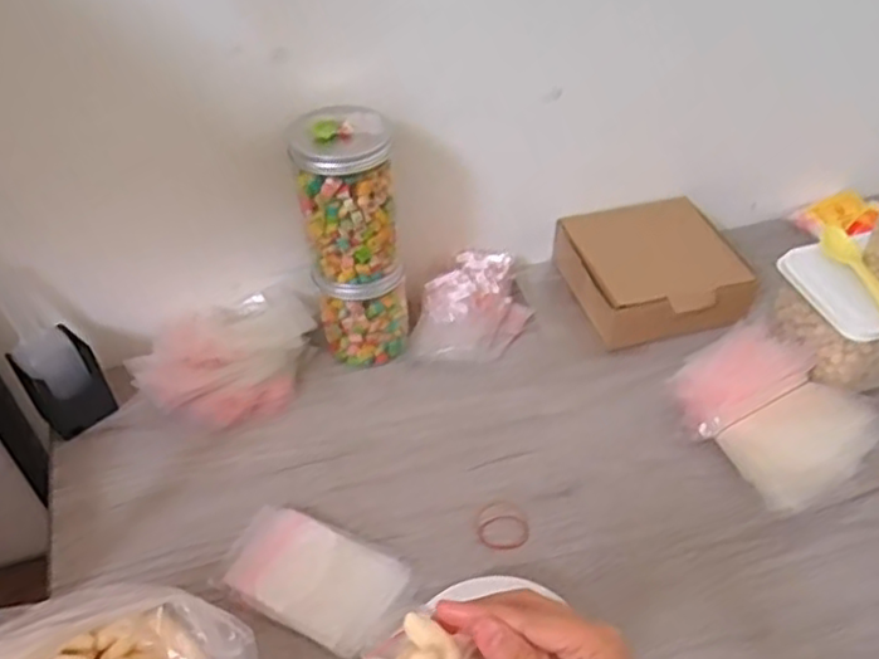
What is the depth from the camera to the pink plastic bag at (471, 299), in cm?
83.2
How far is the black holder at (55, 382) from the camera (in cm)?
75.3
